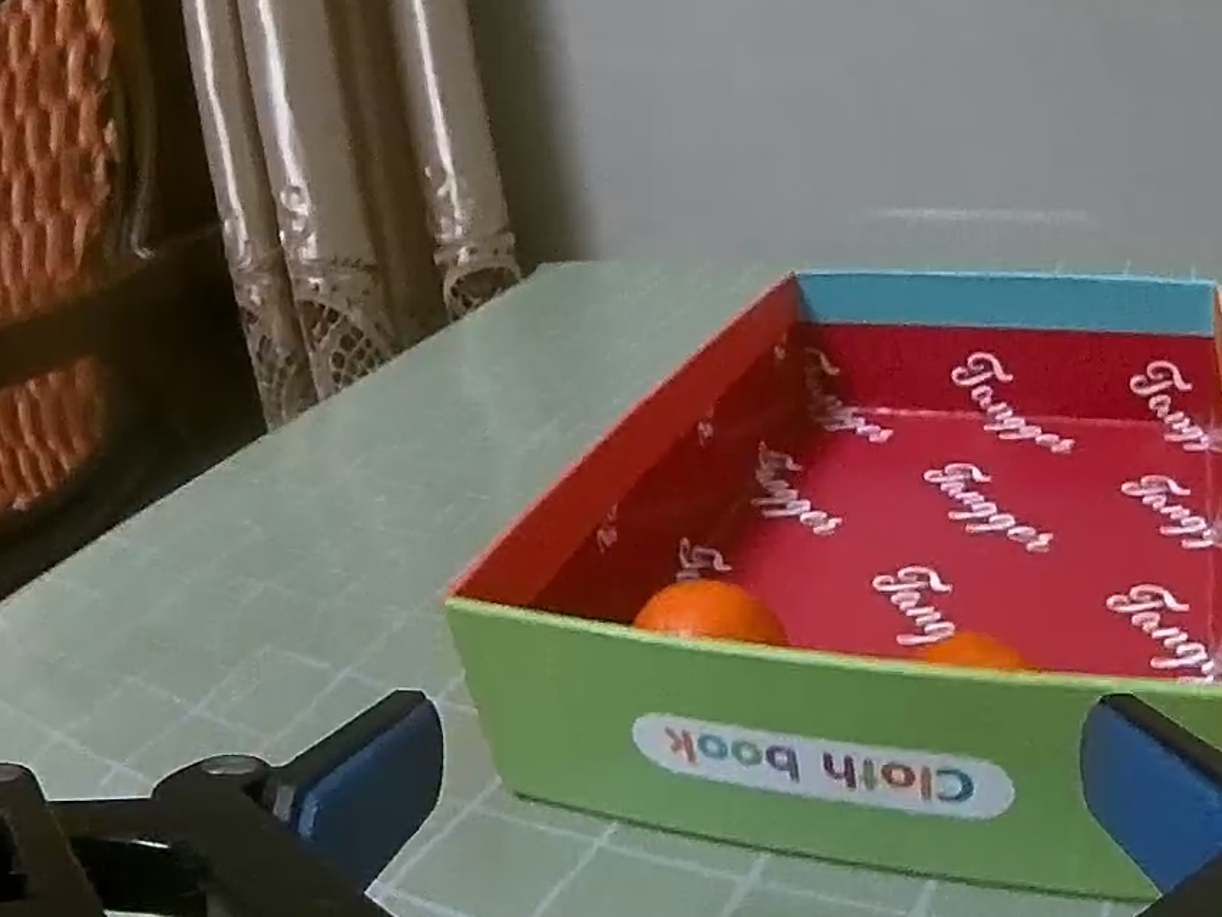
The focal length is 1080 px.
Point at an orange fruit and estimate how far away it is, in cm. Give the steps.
Position in the image: (706, 606)
Edge pixels: (645, 603), (775, 615)
Apparent span = sqrt((775 - 645)^2 + (615 - 603)^2) = 131 px
Real span ≈ 3.1 cm
Distance from the camera = focal length * real span / apparent span = 1080 * 3.1 / 131 = 25.6 cm
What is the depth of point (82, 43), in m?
0.74
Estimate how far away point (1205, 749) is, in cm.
11.0
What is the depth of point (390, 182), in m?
0.75
